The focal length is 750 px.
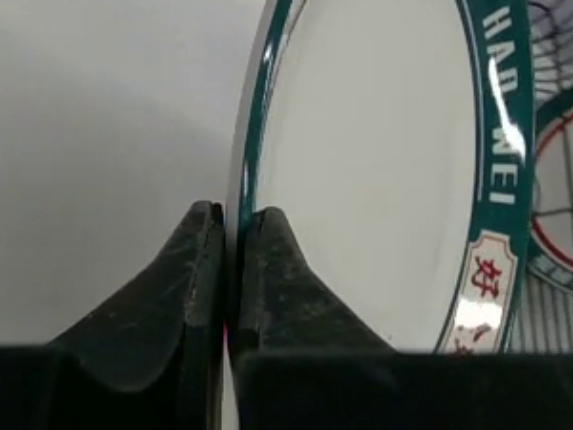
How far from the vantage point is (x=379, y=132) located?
220 mm

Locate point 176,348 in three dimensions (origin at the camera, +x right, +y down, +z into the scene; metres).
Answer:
(-0.011, 0.014, 0.079)

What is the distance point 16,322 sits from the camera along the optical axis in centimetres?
28.3

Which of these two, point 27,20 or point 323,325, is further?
point 27,20

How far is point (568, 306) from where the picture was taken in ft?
2.431

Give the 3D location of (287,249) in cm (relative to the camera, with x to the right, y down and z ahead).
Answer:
(0.0, 0.5, 11.7)

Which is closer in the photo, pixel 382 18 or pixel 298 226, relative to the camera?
pixel 298 226

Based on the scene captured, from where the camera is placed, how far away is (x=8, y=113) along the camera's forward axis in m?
0.293

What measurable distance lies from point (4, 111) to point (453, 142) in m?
0.174

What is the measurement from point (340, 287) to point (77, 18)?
0.193 meters

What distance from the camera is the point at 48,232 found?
0.300 meters

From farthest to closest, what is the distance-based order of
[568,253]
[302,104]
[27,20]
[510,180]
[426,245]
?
[568,253]
[27,20]
[510,180]
[426,245]
[302,104]

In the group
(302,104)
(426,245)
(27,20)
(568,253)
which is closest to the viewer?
(302,104)

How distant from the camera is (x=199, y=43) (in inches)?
15.19

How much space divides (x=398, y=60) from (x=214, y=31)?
195 millimetres

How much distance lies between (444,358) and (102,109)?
313 mm

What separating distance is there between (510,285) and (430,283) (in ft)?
0.134

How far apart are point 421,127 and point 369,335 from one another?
0.551 ft

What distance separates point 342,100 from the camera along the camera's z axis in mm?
201

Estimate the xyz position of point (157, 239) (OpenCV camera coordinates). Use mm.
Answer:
(-59, 11, 344)

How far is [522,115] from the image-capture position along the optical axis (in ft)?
0.913

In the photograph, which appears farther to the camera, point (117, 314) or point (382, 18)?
point (382, 18)

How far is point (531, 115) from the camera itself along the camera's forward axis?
279mm
